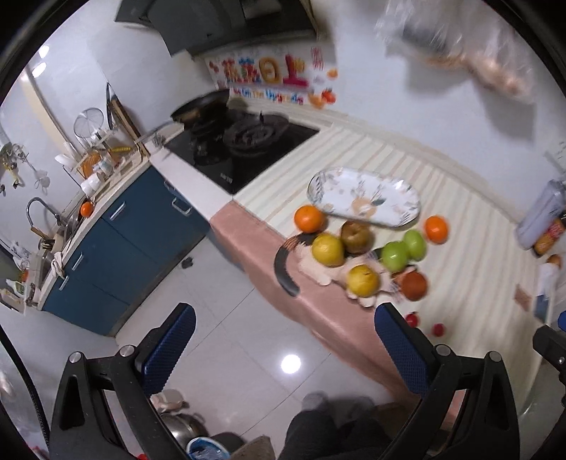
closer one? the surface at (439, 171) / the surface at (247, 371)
The surface at (439, 171).
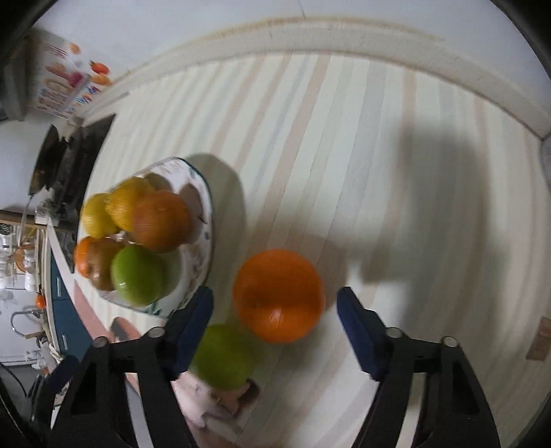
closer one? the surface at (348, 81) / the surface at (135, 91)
The surface at (348, 81).
